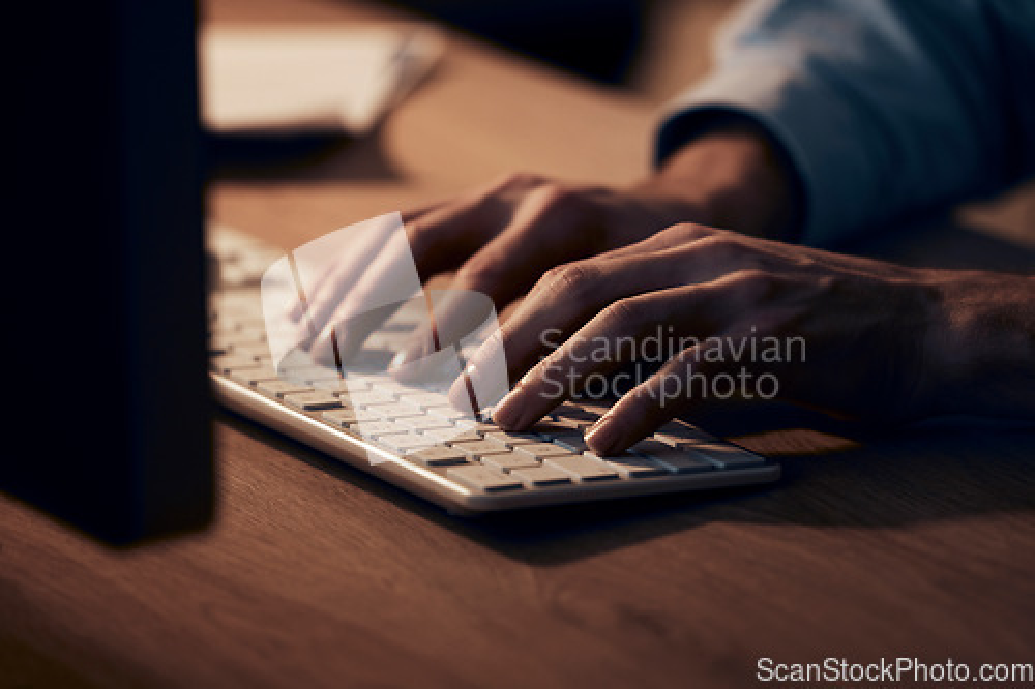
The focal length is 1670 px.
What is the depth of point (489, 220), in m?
0.782
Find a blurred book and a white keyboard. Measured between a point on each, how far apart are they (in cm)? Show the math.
Blurred book: at (309, 77), depth ≈ 120.4 cm
White keyboard: at (429, 421), depth ≈ 62.5 cm
Offset across the image ≈ 25.0 cm
Depth offset = 120.4 - 62.5 = 57.9 cm
Distance = sqrt(offset across the image^2 + depth offset^2) = sqrt(25.0^2 + 57.9^2) = 63.1 cm
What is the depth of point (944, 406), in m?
0.673
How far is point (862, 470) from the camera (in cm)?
63.4
